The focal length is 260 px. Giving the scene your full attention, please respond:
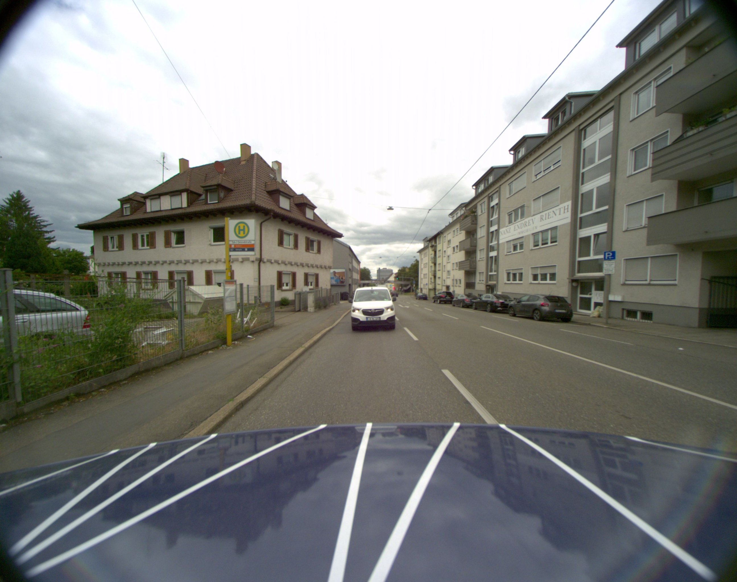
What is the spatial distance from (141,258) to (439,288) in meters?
44.2

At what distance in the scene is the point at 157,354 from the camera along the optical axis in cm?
528

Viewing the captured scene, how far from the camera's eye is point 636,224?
42.0 ft

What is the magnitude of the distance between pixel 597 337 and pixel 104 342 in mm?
13547

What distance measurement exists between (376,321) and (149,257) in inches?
770

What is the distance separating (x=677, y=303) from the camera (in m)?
11.0

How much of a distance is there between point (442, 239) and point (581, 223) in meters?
33.2

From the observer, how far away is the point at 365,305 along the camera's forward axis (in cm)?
1044

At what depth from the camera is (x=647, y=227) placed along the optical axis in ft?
40.7

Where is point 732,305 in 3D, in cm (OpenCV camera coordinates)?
(1436, 48, 1026)

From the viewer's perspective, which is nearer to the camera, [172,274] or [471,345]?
[471,345]

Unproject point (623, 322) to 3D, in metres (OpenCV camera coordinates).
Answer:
(13.06, 1.46, 13.32)

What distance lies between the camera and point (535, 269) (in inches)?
821

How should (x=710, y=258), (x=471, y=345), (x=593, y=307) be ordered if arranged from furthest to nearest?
(x=593, y=307), (x=710, y=258), (x=471, y=345)

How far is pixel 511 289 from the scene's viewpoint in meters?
24.3

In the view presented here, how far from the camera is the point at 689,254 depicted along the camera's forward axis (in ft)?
34.6

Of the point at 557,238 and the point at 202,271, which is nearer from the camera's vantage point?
the point at 202,271

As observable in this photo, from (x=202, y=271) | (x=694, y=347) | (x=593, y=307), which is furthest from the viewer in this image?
(x=202, y=271)

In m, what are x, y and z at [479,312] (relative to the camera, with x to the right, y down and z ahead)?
(8.75, 1.45, 20.71)

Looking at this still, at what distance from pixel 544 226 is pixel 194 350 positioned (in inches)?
903

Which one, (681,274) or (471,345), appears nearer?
(471,345)

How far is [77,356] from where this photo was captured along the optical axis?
12.6 feet

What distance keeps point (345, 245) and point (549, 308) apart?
3352 cm
